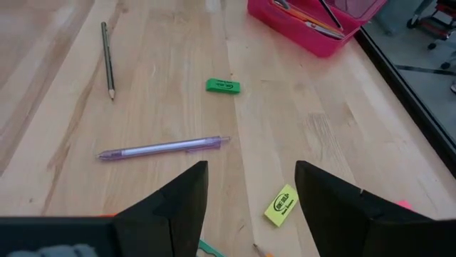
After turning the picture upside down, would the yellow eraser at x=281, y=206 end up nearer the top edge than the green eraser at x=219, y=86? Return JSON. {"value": "yes"}
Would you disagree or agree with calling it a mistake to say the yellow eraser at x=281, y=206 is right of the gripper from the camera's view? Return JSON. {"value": "disagree"}
